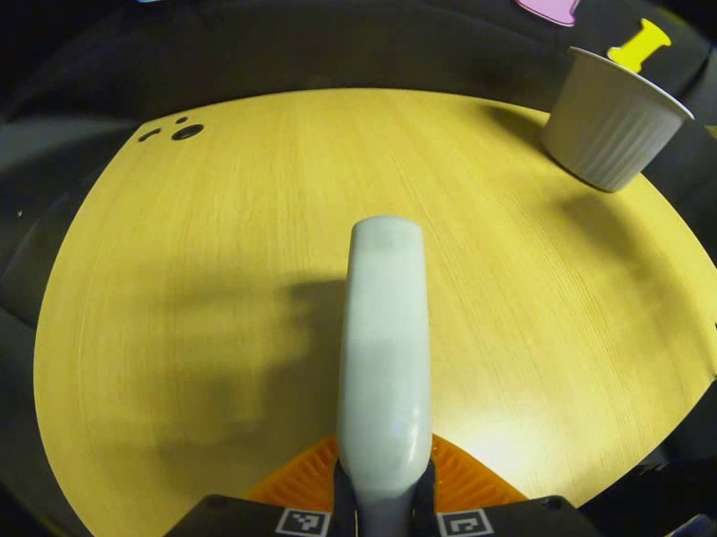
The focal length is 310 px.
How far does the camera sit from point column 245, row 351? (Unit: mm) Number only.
193
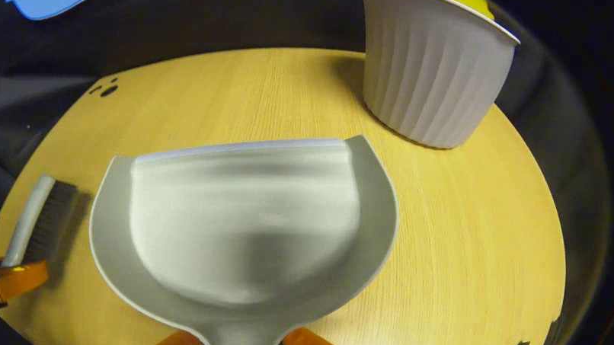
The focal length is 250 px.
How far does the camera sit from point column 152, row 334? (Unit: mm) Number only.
116
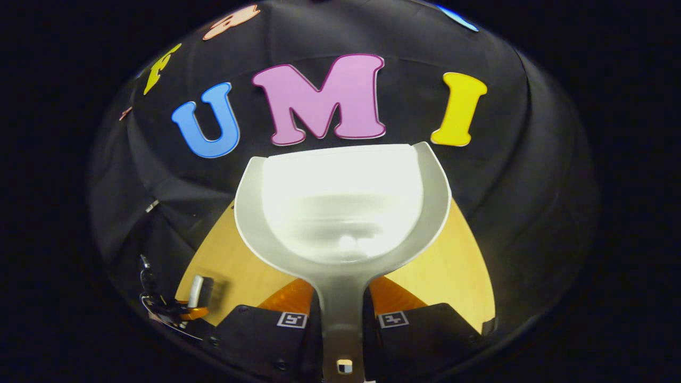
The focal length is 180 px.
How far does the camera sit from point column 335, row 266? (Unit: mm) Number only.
136
